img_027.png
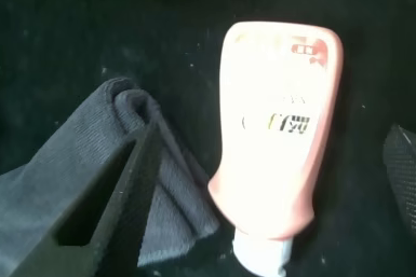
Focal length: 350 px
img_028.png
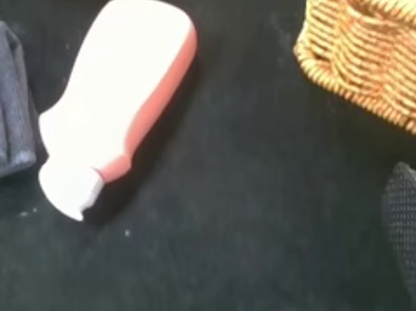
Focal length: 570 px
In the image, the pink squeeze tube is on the left.
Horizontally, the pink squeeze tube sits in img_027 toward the right.
